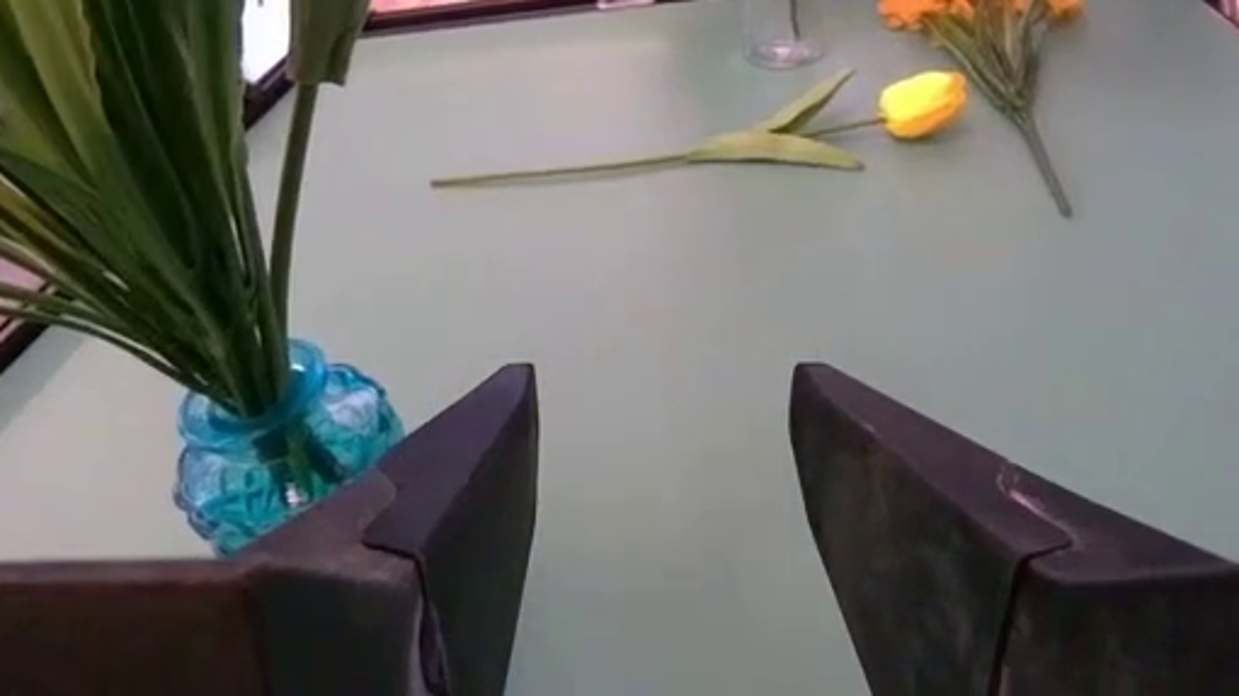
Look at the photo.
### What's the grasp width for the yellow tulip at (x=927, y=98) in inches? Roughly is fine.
about 2 inches

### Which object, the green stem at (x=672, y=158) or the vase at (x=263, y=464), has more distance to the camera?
the green stem

